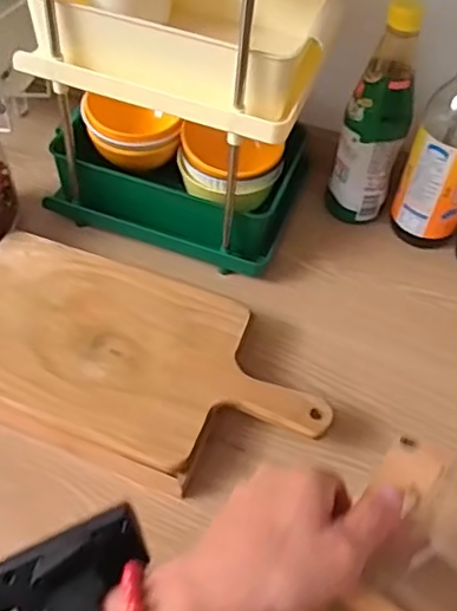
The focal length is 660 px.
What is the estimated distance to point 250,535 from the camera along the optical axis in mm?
306

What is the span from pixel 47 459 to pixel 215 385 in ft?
0.502

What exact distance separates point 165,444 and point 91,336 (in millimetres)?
124

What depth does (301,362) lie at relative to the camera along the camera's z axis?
67.4cm

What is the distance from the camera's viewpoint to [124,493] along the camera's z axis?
0.554 meters

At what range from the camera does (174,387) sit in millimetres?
587

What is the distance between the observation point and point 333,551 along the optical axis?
0.309m

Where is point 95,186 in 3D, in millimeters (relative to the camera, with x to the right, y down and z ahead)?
(-146, -131, 717)

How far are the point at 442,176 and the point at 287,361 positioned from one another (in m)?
0.246

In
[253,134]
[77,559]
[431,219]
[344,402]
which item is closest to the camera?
[77,559]

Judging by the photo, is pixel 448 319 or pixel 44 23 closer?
pixel 44 23

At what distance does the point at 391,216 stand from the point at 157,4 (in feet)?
1.157

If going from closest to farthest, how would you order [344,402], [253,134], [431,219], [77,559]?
[77,559] < [253,134] < [344,402] < [431,219]

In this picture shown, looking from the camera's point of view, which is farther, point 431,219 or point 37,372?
point 431,219

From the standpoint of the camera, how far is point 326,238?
75.5cm

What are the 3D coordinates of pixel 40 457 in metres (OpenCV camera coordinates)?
(-0.157, 0.127, 0.565)

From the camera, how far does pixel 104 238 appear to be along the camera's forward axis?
0.754 metres

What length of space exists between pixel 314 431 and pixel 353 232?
0.925 ft

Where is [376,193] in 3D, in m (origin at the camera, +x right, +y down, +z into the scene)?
(0.167, -0.127, 0.744)

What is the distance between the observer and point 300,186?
76.5cm

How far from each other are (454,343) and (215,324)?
0.887 ft

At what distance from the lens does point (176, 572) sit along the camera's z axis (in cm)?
29.5
